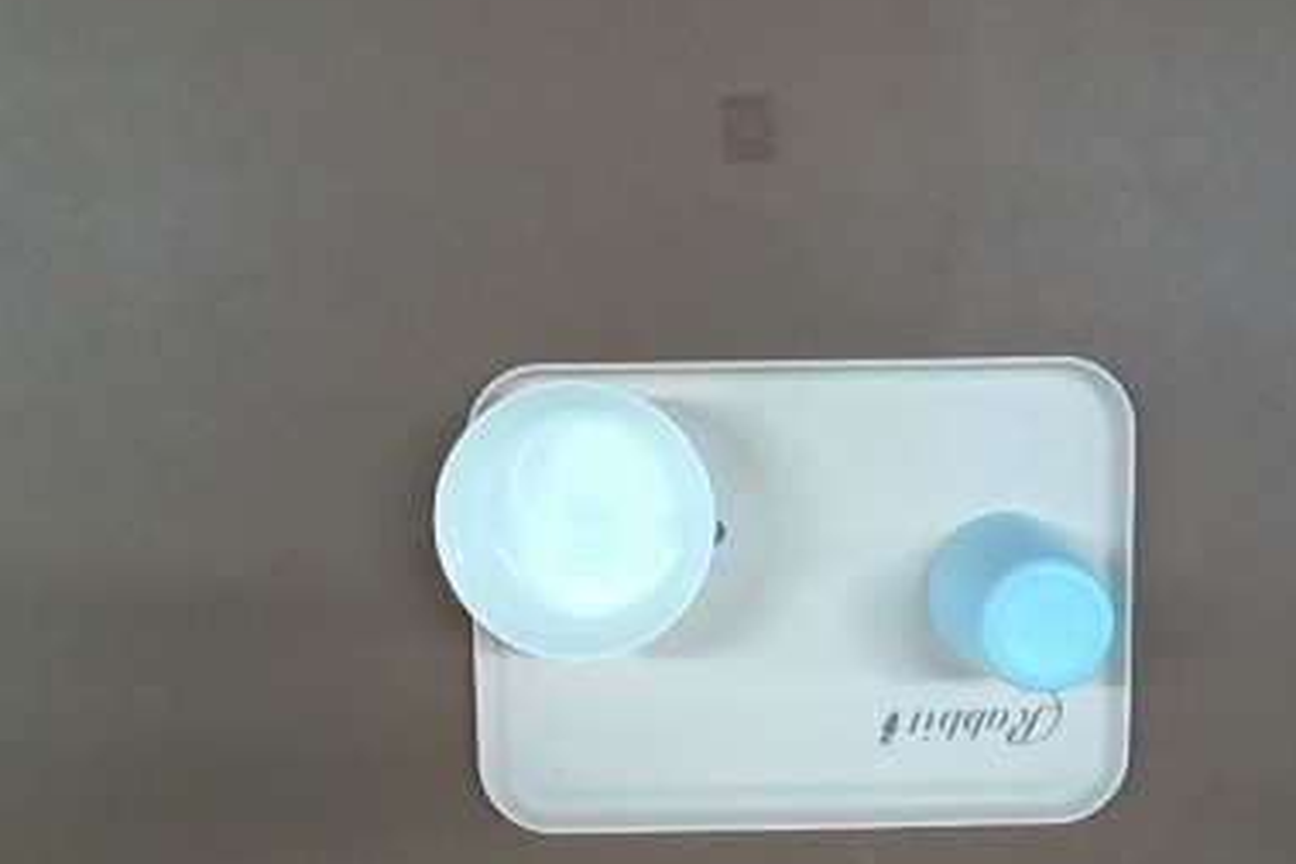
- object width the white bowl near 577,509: 12.0 cm
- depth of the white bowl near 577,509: 60.0 cm
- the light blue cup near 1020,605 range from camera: 52.0 cm
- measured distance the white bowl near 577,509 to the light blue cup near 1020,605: 20.1 cm
